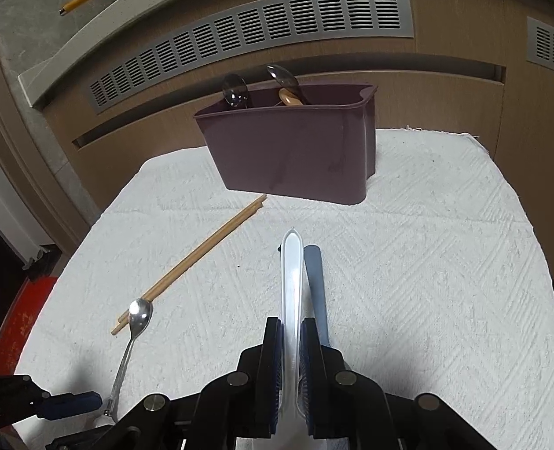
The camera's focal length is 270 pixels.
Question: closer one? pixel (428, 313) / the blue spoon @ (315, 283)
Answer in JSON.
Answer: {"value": "pixel (428, 313)"}

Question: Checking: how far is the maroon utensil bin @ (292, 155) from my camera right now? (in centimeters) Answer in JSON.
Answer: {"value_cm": 25.4}

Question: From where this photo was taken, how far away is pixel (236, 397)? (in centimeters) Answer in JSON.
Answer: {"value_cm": 6.6}

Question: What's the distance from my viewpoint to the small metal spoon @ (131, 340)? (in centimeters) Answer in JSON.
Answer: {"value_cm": 20.2}

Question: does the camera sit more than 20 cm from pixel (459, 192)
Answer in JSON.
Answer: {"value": true}

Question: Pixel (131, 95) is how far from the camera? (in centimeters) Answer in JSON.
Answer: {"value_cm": 41.1}

